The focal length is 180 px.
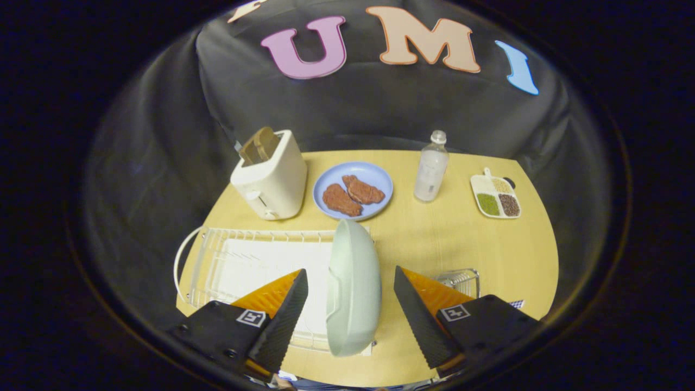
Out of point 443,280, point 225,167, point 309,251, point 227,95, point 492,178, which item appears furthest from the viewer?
point 225,167

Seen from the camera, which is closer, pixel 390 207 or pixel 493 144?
pixel 390 207

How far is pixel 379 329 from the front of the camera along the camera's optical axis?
244 mm

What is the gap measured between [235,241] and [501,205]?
28.28 inches

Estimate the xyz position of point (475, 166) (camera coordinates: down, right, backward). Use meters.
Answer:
(-0.132, 0.397, -0.467)

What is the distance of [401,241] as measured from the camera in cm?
35.9

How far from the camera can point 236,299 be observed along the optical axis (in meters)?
0.295

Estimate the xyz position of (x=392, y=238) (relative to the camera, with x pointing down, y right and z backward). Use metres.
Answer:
(0.088, 0.084, -0.366)

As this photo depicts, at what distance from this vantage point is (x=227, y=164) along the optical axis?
27.83 inches

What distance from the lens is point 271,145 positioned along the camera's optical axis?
392 mm

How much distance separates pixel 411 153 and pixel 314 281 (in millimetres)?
504

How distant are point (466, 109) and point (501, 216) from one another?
0.431 metres

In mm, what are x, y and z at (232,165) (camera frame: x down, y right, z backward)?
(-217, -613, -742)

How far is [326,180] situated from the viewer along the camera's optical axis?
49.7 cm

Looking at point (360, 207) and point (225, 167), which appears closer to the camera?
point (360, 207)

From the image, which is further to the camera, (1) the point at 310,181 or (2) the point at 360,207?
(1) the point at 310,181

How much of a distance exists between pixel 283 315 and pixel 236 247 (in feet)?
1.368

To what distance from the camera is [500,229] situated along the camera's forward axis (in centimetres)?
32.5

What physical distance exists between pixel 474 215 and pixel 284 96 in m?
0.760

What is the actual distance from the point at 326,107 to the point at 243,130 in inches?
16.27

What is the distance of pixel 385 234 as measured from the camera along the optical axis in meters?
0.374

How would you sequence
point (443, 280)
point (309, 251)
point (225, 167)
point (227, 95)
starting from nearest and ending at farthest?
point (443, 280) < point (309, 251) < point (227, 95) < point (225, 167)

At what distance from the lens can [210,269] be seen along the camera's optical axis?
343 mm
